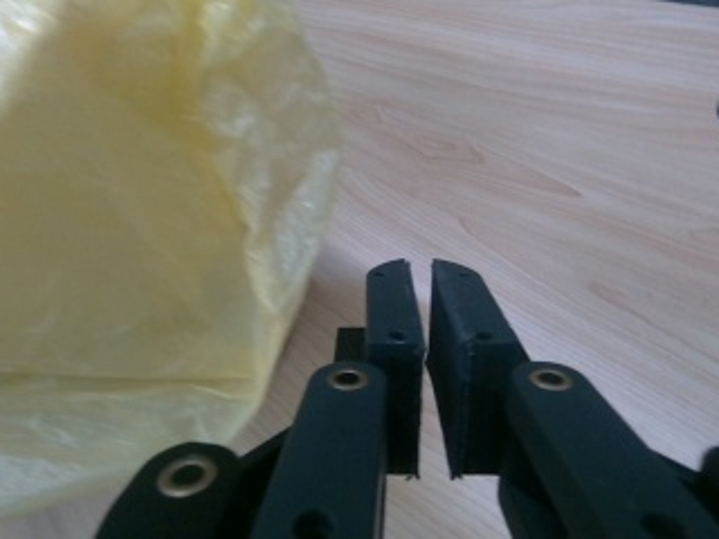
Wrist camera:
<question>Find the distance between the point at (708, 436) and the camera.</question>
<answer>21.5 centimetres</answer>
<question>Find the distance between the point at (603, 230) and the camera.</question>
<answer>28.2 centimetres</answer>
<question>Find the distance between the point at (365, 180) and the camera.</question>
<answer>36.7 centimetres</answer>
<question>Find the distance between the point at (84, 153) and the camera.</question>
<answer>18.1 centimetres</answer>
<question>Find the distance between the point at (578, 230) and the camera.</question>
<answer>28.8 centimetres</answer>
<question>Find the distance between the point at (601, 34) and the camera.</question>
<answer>36.2 centimetres</answer>
